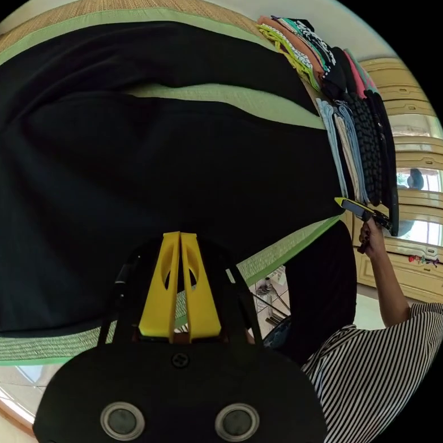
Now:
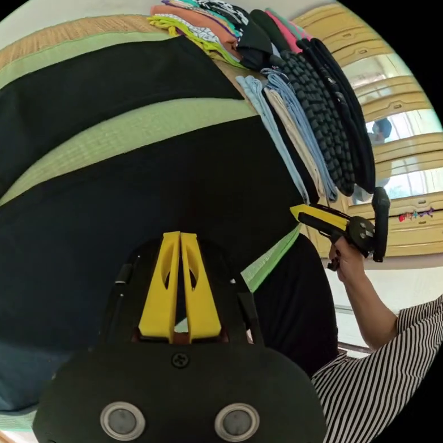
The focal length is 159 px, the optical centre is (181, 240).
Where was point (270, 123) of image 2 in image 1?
[332, 138]
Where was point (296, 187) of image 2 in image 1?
[340, 190]
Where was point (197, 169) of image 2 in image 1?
[298, 143]
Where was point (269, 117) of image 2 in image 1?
[333, 134]
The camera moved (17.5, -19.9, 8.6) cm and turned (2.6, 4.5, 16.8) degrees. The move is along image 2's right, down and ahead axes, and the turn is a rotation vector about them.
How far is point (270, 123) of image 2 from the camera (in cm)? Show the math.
Match in image 1: (332, 138)
Lens distortion: too large to triangulate
Depth by eye ≈ 38.1 cm
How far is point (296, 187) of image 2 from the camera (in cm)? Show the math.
Match in image 1: (340, 190)
Lens distortion: too large to triangulate
Depth by eye ≈ 40.0 cm
